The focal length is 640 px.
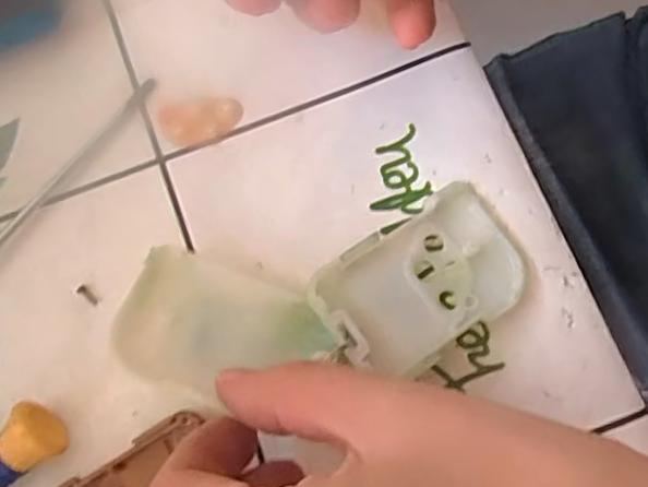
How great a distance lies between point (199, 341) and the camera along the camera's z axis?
0.573 ft

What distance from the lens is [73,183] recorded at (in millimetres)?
201

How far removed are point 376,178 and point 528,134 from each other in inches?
8.11

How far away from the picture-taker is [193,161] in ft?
0.658

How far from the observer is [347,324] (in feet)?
0.570

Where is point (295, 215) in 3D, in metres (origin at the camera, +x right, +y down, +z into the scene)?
(-0.009, -0.008, 0.195)

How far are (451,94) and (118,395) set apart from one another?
0.441 feet

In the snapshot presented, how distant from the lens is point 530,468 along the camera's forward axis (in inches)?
4.48

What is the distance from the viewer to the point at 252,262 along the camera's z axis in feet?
0.632

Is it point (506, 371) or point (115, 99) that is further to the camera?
point (115, 99)

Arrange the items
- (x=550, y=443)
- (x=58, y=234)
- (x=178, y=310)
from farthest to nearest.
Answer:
1. (x=58, y=234)
2. (x=178, y=310)
3. (x=550, y=443)

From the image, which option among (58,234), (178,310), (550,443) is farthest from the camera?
(58,234)

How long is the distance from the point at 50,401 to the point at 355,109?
125 millimetres

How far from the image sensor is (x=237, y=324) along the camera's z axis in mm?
178

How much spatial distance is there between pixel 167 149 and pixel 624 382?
151 mm

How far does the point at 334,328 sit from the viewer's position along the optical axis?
174 mm

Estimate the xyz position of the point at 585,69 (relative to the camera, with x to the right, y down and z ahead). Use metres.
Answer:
(0.154, -0.102, 0.379)

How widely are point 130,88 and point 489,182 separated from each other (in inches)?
4.58

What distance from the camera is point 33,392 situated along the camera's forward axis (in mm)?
186

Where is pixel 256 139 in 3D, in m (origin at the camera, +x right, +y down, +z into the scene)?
(-0.021, -0.033, 0.201)

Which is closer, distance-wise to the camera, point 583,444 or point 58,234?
point 583,444

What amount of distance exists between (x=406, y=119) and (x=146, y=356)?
10.4cm
